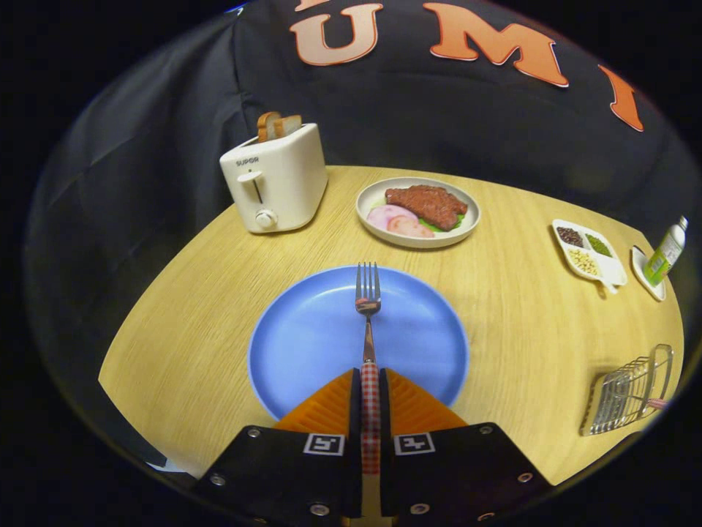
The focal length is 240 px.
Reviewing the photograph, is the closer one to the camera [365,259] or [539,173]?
[365,259]

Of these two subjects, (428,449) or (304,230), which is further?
(304,230)

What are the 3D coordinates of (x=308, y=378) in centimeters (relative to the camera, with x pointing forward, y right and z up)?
(20.5, -4.3, -12.7)

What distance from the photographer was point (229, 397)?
19.6 cm

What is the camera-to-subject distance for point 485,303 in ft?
0.822

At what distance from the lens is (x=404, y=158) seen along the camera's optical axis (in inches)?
26.01

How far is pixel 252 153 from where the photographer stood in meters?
0.282

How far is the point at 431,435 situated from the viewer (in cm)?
5.9

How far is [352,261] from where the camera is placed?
0.335 metres

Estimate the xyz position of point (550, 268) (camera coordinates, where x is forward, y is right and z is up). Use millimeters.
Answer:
(272, 301, -4)

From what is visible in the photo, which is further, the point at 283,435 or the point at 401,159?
the point at 401,159

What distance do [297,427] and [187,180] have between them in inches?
36.66

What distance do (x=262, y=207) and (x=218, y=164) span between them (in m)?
0.594

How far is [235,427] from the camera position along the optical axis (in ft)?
0.553

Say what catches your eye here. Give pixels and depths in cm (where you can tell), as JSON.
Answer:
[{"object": "round blue plate", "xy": [306, 337], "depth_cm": 23.9}, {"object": "wire cutlery holder", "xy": [627, 391]}, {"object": "checked-handled steel fork", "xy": [368, 307], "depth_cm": 20.8}]

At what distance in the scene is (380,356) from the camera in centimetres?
21.7

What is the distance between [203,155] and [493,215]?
35.77 inches

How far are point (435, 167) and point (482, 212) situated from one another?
322mm
